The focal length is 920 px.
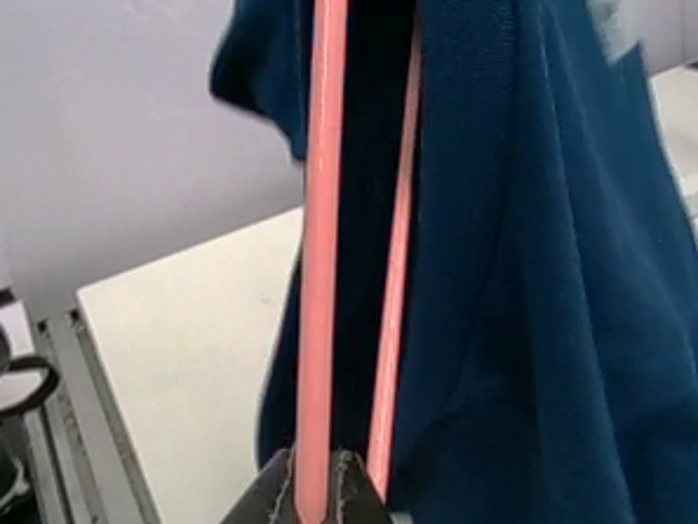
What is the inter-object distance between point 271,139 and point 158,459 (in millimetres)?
397

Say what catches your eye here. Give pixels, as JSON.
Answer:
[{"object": "shirt", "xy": [546, 259]}]

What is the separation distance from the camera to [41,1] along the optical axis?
30.43 inches

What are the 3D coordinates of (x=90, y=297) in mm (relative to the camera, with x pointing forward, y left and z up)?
(813, 227, -32)

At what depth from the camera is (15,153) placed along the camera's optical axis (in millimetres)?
804

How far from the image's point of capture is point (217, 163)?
0.876 m

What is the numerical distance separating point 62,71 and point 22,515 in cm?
40.5

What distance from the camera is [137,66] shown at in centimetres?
81.9

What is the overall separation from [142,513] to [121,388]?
0.475ft

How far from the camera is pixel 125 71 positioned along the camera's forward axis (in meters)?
0.817

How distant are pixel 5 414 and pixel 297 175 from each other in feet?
1.311

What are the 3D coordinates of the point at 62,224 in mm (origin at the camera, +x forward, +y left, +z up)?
(840, 258, 33)

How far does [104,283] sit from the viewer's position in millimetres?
832

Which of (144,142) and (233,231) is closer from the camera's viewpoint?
(144,142)

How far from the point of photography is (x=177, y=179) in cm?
86.6

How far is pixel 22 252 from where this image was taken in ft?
2.738
